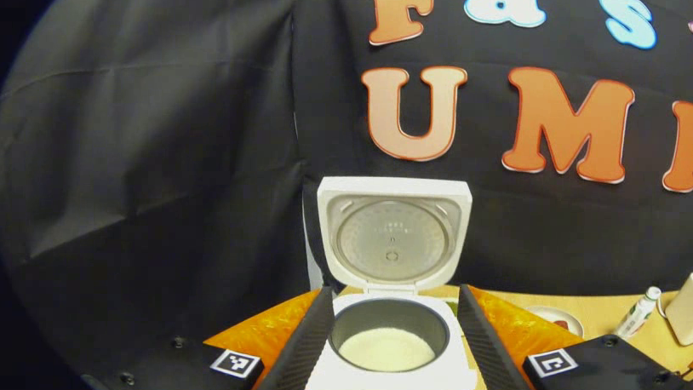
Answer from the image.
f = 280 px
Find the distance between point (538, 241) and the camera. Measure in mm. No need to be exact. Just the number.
622

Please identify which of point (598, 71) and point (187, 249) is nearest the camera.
point (598, 71)

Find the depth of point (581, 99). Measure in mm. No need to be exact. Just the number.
454

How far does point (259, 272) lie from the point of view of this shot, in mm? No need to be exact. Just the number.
914

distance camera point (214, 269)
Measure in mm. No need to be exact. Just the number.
757

